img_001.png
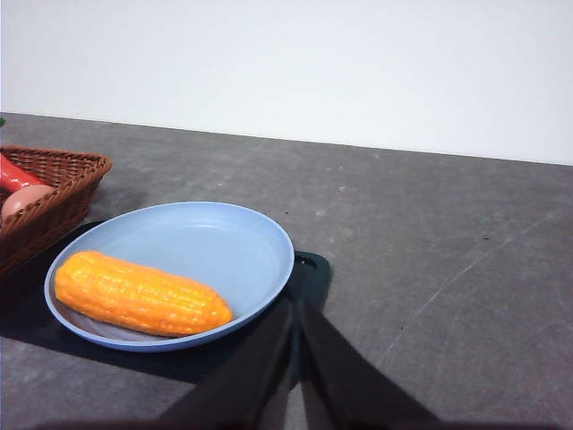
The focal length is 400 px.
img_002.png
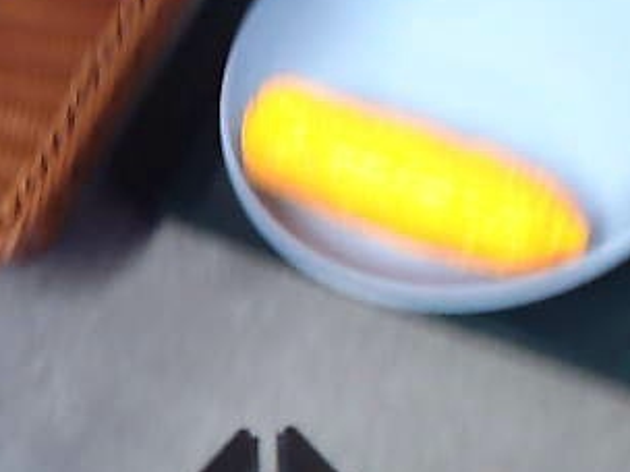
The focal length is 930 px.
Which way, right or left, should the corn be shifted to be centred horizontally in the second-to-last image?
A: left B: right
B
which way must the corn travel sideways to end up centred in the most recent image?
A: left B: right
A
